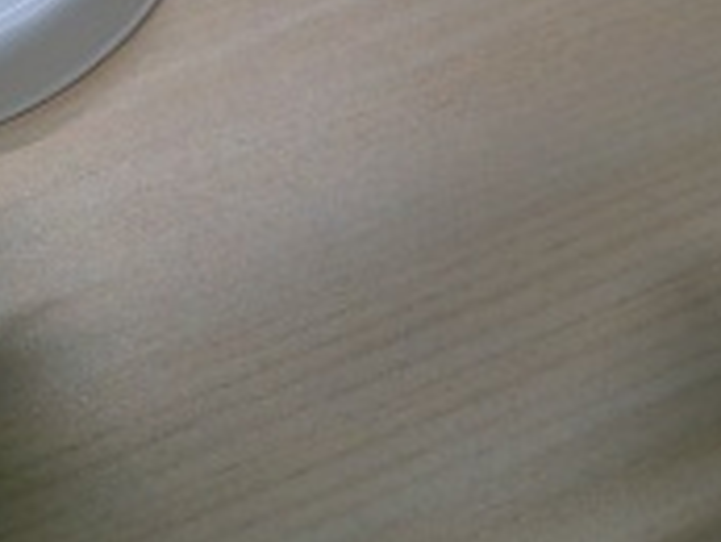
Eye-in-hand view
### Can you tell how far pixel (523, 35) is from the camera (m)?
0.120 m

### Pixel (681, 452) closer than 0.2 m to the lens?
yep

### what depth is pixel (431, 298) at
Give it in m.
0.106 m

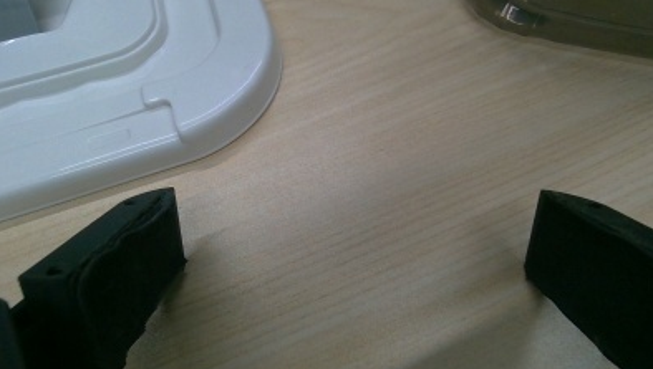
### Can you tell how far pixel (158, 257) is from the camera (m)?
0.075 m

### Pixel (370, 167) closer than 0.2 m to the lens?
yep

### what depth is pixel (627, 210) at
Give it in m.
0.108 m

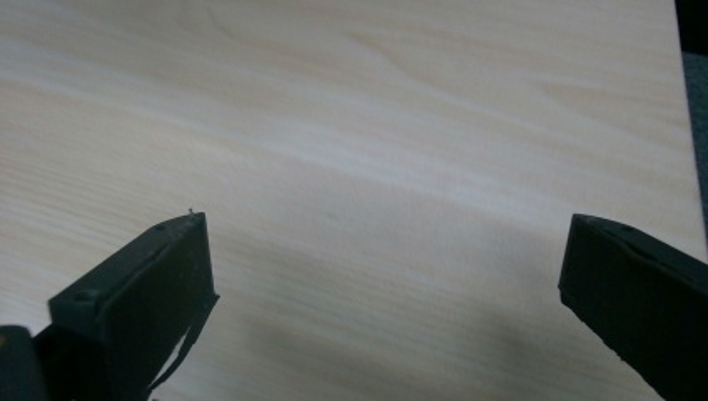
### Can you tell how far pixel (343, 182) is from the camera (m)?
0.142 m

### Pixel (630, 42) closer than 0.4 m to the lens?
yep

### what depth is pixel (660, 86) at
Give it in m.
0.166 m

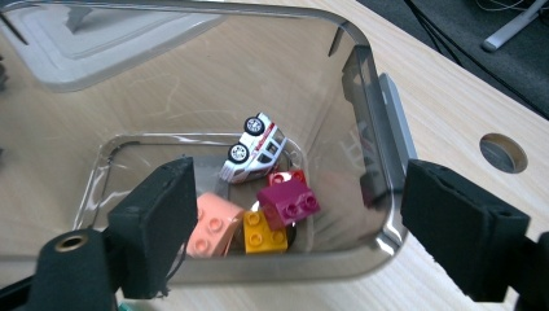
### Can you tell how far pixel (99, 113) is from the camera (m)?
0.286 m

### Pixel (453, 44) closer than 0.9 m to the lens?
nope

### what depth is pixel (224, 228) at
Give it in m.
0.208 m

